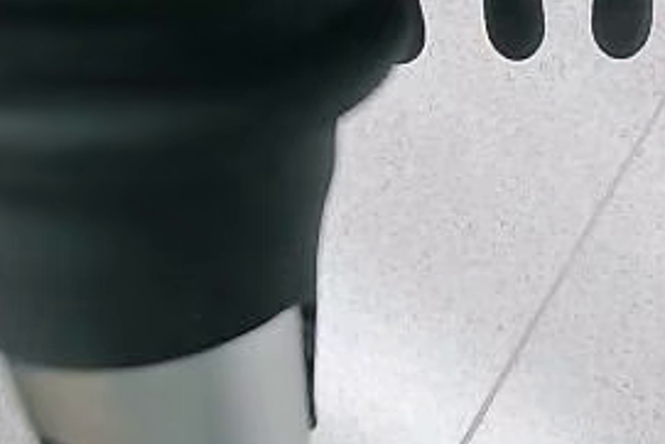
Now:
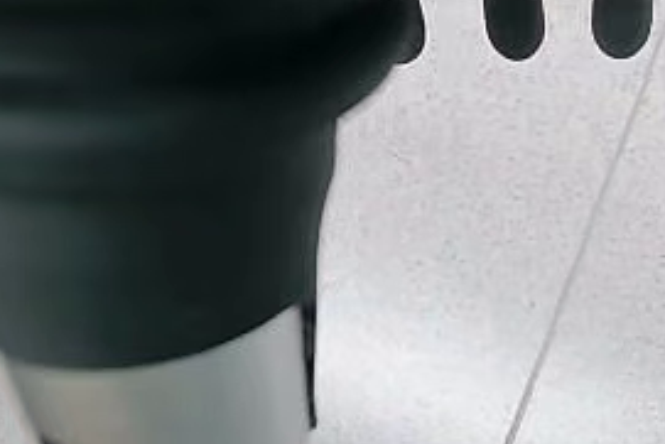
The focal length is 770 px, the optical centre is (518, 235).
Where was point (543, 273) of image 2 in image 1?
[515, 299]
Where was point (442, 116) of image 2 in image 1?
[441, 127]
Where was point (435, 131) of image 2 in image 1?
[432, 140]
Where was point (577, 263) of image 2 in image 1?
[550, 295]
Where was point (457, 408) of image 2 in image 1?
[409, 416]
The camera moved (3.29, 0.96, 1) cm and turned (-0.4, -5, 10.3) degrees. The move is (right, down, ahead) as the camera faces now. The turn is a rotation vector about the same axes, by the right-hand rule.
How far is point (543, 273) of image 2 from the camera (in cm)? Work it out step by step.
Same point in image 1: (515, 299)
Lens distortion: small
Without the rotation = (515, 299) rotated by (0.4, 5, -10.3) degrees = (593, 287)
Disparity in x = 593 - 543 = 50 px
Pixels from centre = 593 - 518 = 75 px
Depth = (focal length * move right - pixels from centre * move ahead) / disparity = (770 * 3.29 - 75 * 1) / 50 = (2533.3 - 75) / 50 = 2458.3 / 50 = 49.2 cm
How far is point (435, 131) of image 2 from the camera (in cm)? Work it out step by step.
Same point in image 1: (432, 140)
Lens distortion: small
Without the rotation = (432, 140) rotated by (0.4, 5, -10.3) degrees = (483, 146)
Disparity in x = 483 - 435 = 48 px
Pixels from centre = 483 - 518 = -35 px
Depth = (focal length * move right - pixels from centre * move ahead) / disparity = (770 * 3.29 - (-35) * 1) / 48 = (2533.3 - (-35)) / 48 = 2568.3 / 48 = 53.5 cm
